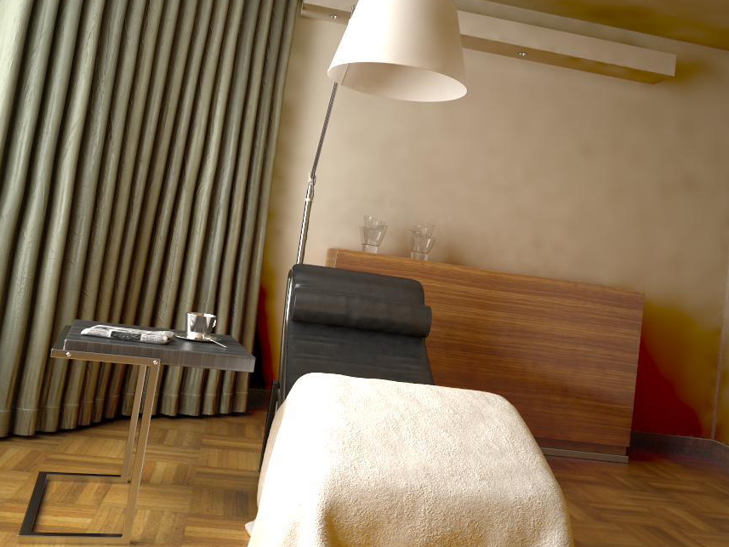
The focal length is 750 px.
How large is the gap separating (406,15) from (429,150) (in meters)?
2.11

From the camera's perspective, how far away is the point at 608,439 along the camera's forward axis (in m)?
4.00

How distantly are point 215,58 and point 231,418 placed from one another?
1750mm

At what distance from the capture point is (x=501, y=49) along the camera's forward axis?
4.20 meters

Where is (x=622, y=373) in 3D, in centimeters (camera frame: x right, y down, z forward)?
(136, 52, 401)

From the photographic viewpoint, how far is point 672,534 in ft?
9.45

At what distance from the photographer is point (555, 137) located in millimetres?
4379

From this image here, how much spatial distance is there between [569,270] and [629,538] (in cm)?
193

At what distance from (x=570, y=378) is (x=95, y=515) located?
2.50m

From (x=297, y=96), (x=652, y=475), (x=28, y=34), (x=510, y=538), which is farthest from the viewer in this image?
(x=297, y=96)

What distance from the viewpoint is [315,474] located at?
5.53 ft

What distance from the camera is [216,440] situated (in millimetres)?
3332

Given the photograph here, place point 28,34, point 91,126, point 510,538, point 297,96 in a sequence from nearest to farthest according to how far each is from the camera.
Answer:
point 510,538 → point 28,34 → point 91,126 → point 297,96

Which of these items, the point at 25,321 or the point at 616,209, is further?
the point at 616,209

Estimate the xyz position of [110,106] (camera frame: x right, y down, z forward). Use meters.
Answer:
(-1.06, -0.69, 3.10)

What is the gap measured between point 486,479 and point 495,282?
7.19 feet

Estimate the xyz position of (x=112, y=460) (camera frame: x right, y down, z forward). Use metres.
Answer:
(-0.91, 0.67, 2.83)

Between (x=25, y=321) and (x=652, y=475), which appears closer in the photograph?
(x=25, y=321)

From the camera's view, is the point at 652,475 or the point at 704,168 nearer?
the point at 652,475

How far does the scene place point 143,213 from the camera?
336 cm

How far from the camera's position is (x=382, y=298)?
3064 millimetres

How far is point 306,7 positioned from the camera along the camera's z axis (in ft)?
12.9

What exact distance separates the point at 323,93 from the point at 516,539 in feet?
9.75
